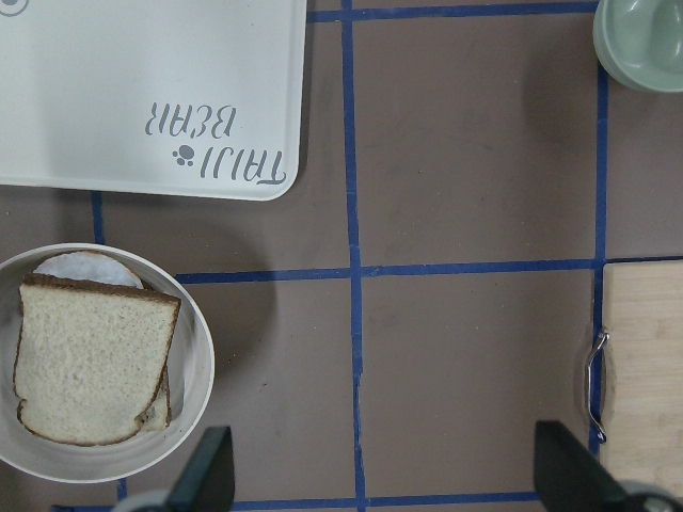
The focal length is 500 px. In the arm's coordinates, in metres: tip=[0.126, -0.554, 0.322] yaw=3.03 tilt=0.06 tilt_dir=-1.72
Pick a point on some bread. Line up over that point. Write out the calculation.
Bread: pixel (96, 338)
Spot straight below the gripper: (356, 298)
Offset right in the picture ≈ -0.227 m
Offset up in the picture ≈ -0.021 m
Picture right, in the arm's axes = (cos(yaw), sin(yaw)) = (cos(3.03), sin(3.03)) = (-0.994, 0.111)
Picture up, in the arm's axes = (-sin(yaw), cos(yaw)) = (-0.111, -0.994)
Move = offset right × picture right + offset up × picture up = -0.227 × (-0.994, 0.111) + (-0.021) × (-0.111, -0.994) = (0.228, -0.004) m
Goal = tip + move = (0.126, -0.554) + (0.228, -0.004) = (0.354, -0.558) m
Length of the move = √(0.228² + (-0.004)²) = 0.228 m
Lined up to begin with (within 0.02 m)? 0.228 ≥ 0.02, so no
